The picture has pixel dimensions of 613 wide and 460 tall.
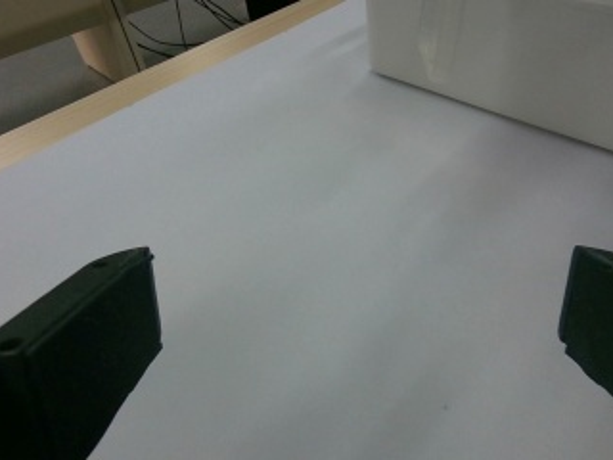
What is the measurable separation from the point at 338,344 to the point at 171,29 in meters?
2.359

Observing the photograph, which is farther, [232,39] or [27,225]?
[232,39]

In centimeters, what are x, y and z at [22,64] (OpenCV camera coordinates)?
(-144.9, -84.6, 217.8)

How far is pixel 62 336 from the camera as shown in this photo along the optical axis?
0.212 ft

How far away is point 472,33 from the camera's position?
30.0 cm

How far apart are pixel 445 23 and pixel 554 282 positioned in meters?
0.207

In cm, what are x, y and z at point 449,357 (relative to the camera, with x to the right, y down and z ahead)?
(7.0, 6.3, 20.0)

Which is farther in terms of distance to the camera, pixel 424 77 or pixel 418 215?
pixel 424 77

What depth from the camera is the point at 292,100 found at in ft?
1.235

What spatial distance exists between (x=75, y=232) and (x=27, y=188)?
0.237 feet

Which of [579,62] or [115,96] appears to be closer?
[579,62]

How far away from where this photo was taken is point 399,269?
0.785 feet

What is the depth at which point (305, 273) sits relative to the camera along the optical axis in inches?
9.56

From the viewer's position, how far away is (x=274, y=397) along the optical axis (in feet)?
0.641

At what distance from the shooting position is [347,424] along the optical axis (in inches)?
7.24

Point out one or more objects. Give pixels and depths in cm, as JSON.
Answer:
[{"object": "white box", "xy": [552, 66], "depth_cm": 27.5}]

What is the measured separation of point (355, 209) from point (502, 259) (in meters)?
0.096

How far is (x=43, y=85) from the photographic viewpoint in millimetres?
2007
